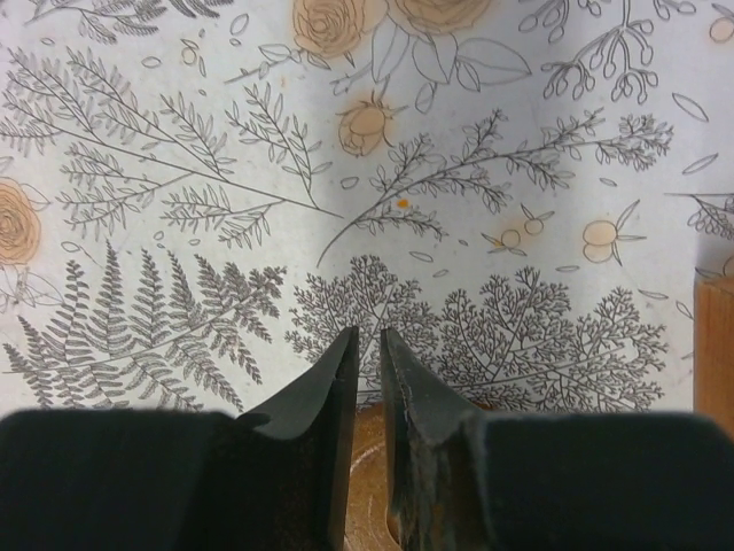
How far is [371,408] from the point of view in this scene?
0.619ft

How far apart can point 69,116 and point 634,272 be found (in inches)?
9.09

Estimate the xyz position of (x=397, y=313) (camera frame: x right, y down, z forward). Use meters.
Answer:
(0.010, 0.013, 0.178)

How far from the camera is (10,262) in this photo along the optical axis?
0.684 ft

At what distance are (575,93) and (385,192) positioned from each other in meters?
0.072

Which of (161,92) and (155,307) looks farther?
(155,307)

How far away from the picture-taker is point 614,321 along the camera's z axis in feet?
0.534

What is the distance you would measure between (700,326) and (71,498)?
0.597 feet

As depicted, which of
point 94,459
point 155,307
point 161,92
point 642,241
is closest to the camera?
point 94,459

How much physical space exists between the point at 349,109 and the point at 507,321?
99 millimetres

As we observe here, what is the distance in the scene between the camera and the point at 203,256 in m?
0.188

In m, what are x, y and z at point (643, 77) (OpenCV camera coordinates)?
(0.089, -0.066, 0.144)

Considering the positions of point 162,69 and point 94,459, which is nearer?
point 94,459

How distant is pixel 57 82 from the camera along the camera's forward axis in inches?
7.21

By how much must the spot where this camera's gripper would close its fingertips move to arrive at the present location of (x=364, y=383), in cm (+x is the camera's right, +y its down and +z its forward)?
(-0.2, 2.4, 3.8)

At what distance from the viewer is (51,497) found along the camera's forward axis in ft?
0.101

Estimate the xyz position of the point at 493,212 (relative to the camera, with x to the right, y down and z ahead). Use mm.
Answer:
(44, -25, 162)

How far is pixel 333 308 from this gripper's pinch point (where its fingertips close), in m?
0.037

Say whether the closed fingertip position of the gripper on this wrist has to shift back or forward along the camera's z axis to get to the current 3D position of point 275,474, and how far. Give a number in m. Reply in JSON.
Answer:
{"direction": "back", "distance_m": 0.105}

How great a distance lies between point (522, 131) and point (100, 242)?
18.0 centimetres

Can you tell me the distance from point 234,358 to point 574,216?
0.487 feet

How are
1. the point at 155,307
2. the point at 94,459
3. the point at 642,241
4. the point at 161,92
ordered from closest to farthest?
1. the point at 94,459
2. the point at 642,241
3. the point at 161,92
4. the point at 155,307

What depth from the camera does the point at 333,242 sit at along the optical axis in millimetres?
176

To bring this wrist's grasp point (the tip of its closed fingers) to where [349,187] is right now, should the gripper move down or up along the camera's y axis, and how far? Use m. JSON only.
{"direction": "up", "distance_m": 0.054}

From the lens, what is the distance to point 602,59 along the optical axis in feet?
0.476

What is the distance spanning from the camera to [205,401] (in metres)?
0.205

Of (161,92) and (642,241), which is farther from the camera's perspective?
(161,92)
